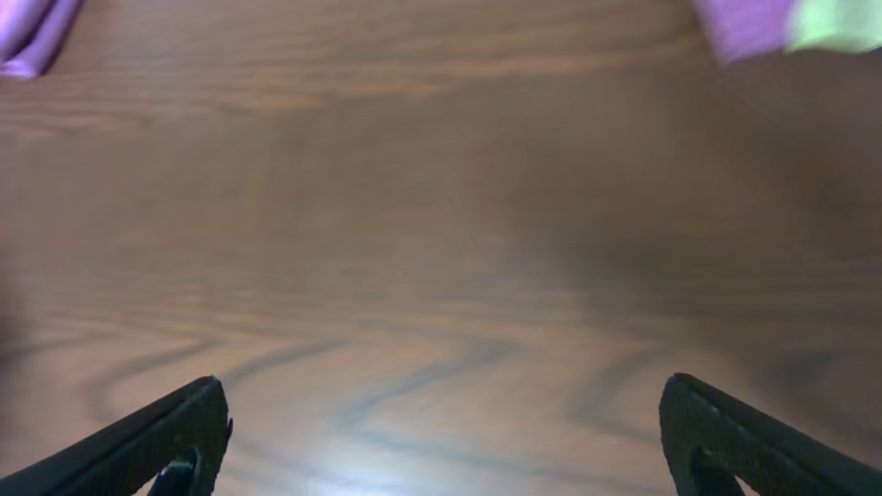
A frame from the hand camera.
**Question:** Sideways move to line up with the purple cloth at pixel (746,22), please.
**Answer:** Right 18.3 centimetres.

**Question:** How far must I push the gripper forward so the fingertips line up with the purple cloth at pixel (746,22)?
**Answer:** 22.5 centimetres.

**Question:** Using the camera on my hand, how far up or down is the purple cloth at pixel (746,22) from where I point?
**Answer:** Up 8.3 centimetres.

